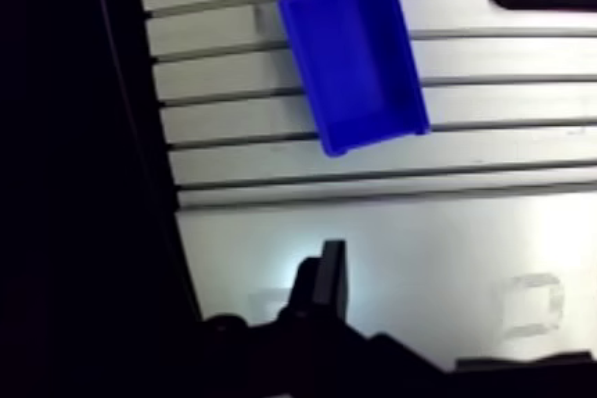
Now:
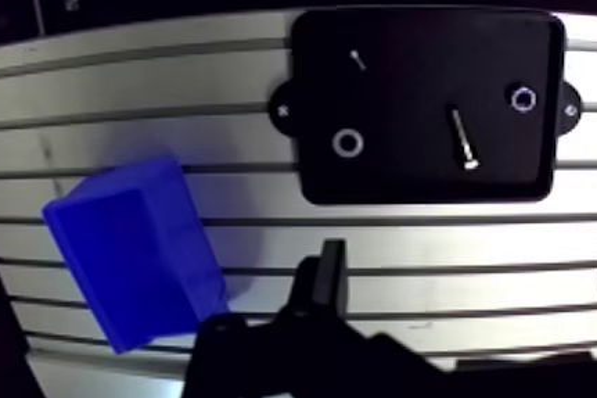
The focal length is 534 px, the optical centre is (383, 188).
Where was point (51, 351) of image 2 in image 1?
[205, 205]
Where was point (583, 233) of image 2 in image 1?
out of view
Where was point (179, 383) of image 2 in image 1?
[355, 211]
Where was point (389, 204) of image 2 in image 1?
[556, 18]
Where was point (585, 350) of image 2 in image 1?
out of view
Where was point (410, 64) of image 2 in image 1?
out of view
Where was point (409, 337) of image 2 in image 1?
[566, 144]
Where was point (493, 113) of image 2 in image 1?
out of view
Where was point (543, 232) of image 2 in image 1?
out of view
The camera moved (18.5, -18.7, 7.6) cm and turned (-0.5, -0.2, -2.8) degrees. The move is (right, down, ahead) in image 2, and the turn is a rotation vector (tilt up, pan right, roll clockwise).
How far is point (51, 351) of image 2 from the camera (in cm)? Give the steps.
Same point in image 1: (205, 205)
Lens distortion: too large to triangulate
Depth by eye ≈ 51.5 cm
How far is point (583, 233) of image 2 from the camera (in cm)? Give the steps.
Same point in image 1: out of view, so can't triangulate
Depth by eye ≈ 45.0 cm
